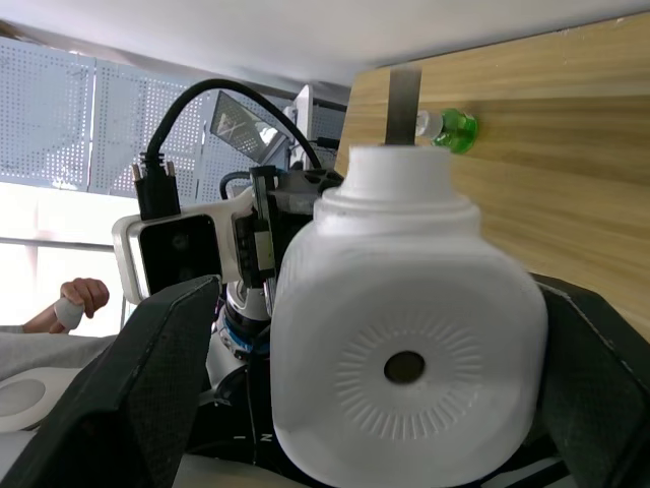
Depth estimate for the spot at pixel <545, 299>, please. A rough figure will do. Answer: about 3in
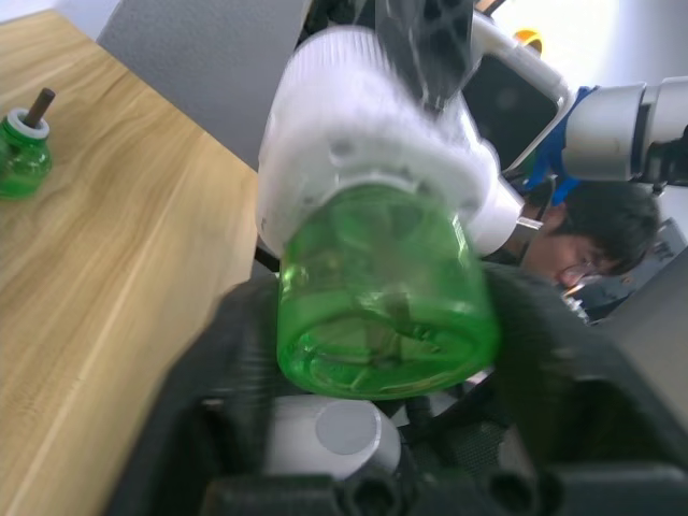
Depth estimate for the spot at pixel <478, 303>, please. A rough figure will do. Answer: about 3in
